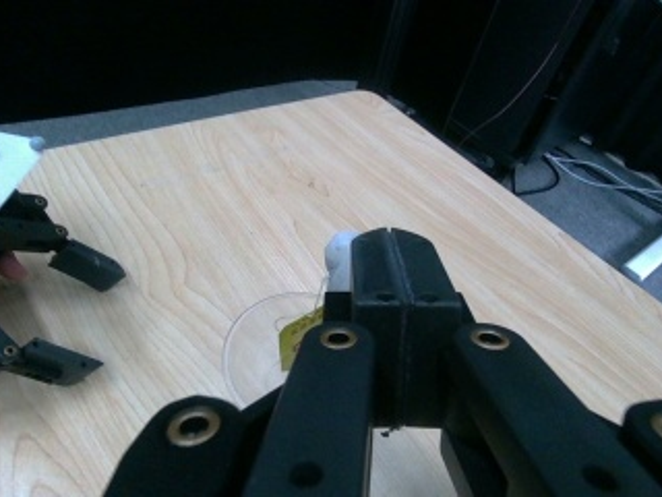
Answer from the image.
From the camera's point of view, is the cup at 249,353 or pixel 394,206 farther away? pixel 394,206
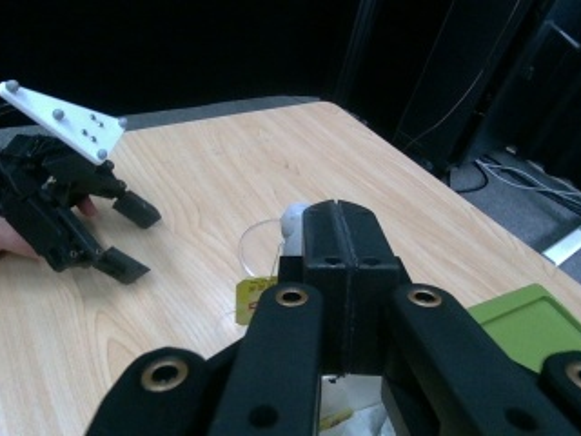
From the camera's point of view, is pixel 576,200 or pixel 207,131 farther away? pixel 576,200
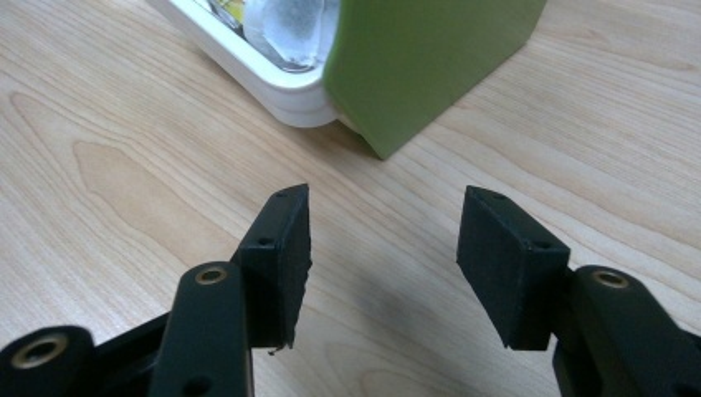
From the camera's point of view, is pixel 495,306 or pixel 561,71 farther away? pixel 561,71
